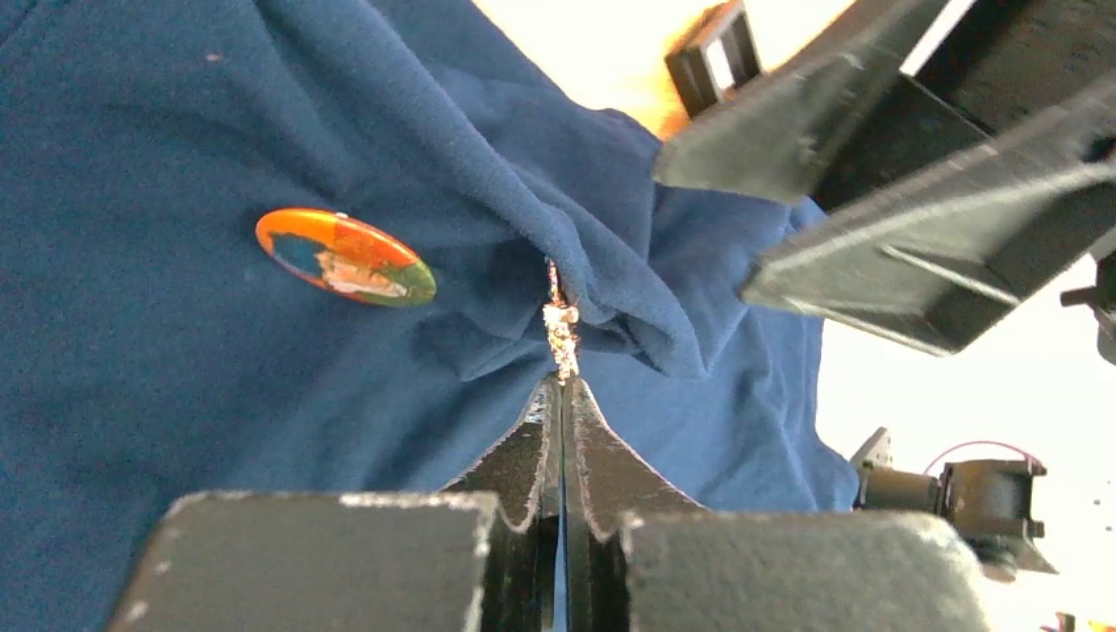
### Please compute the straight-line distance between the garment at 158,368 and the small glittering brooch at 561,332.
10.8 centimeters

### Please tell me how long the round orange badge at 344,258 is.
5.4 centimeters

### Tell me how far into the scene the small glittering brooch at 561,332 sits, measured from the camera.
13.7 centimeters

